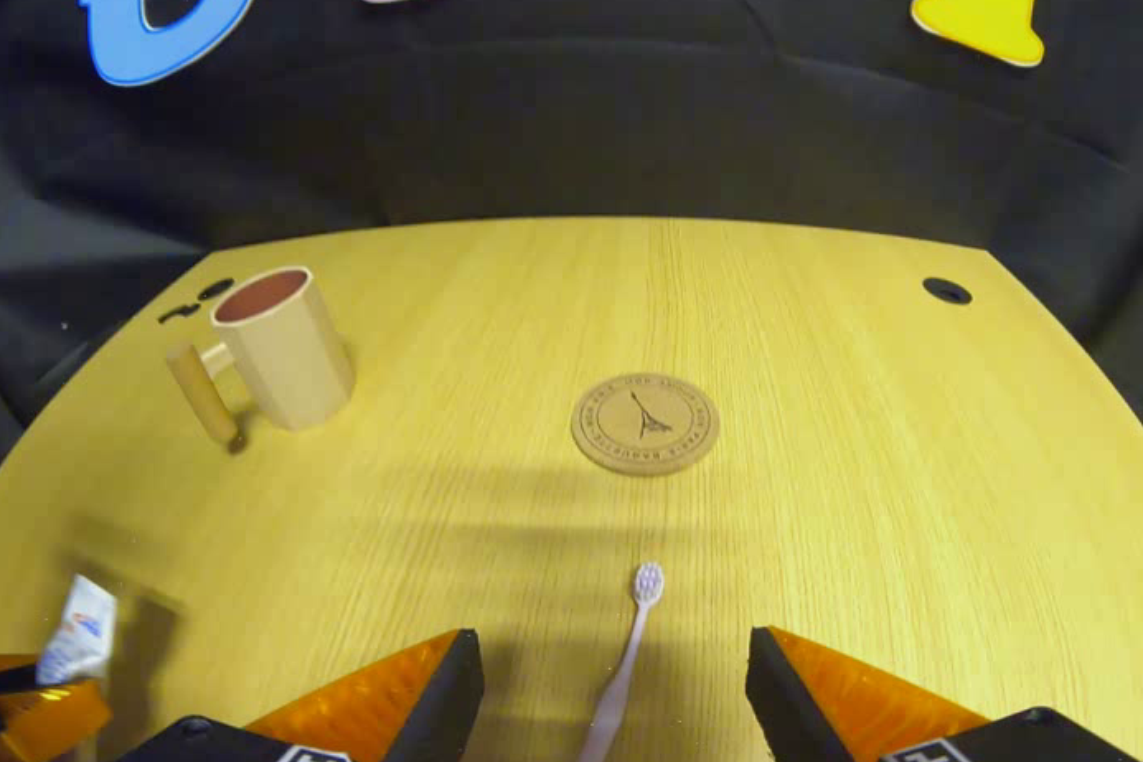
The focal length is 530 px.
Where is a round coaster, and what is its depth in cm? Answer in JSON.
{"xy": [644, 416], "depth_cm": 34.8}
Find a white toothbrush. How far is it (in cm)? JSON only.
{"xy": [599, 733], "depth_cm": 19.1}
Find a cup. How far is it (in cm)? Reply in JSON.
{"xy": [277, 337], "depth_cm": 30.2}
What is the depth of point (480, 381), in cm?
38.6
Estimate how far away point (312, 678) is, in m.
0.21
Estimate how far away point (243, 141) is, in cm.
44.9
